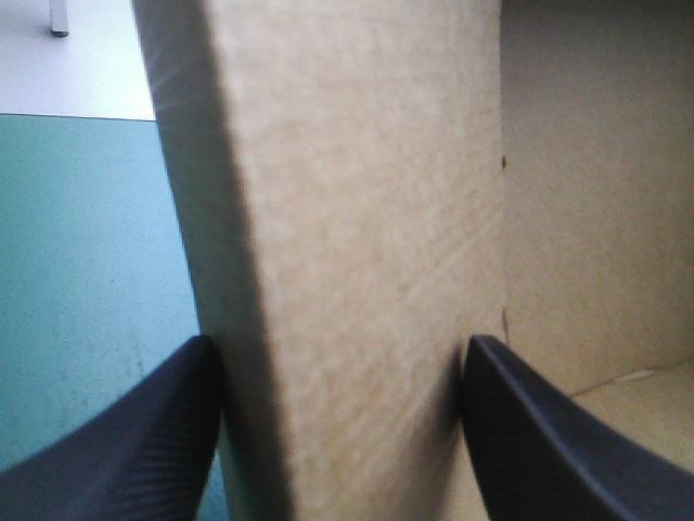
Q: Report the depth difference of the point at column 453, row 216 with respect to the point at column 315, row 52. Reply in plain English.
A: The additional distance from the camera to the point at column 453, row 216, beyond the point at column 315, row 52, is 2.2 inches.
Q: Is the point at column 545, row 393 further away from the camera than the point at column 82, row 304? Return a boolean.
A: false
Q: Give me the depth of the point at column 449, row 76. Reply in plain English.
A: The distance between the lens and the point at column 449, row 76 is 5.1 inches.
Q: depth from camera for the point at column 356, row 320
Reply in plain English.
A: From where the picture was taken, the point at column 356, row 320 is about 3.5 inches away.
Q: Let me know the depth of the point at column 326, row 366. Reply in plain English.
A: The distance between the lens and the point at column 326, row 366 is 3.3 inches.
